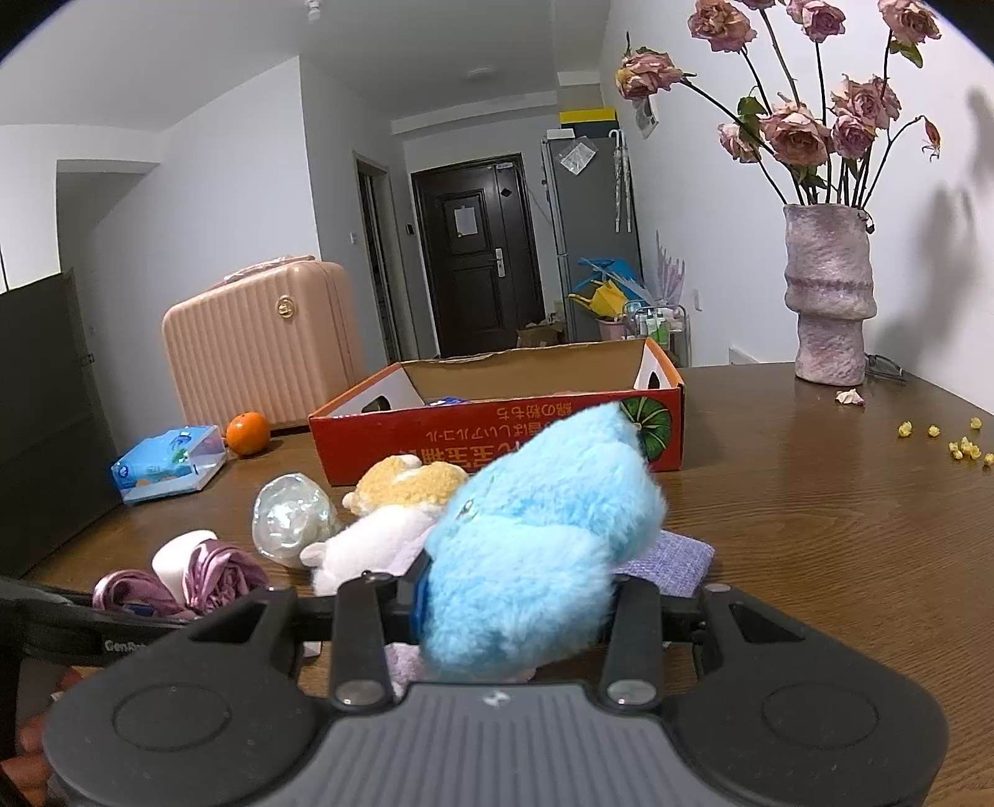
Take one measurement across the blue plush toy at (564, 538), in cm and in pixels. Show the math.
Actual span ≈ 6.4 cm
Edges: (417, 634), (654, 481)
Span in the image = √((654 − 417)² + (634 − 481)²) = 282 px
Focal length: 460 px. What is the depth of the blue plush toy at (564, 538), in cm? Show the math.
Distance = focal length × actual span ÷ span in the image = 460 × 6.4 ÷ 282 = 10.4 cm
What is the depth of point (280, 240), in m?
2.560
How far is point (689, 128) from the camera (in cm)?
134.1
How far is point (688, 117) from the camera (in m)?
1.304
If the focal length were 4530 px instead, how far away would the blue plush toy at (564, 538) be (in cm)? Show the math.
Distance = focal length × actual span ÷ span in the image = 4530 × 6.4 ÷ 282 = 102.8 cm
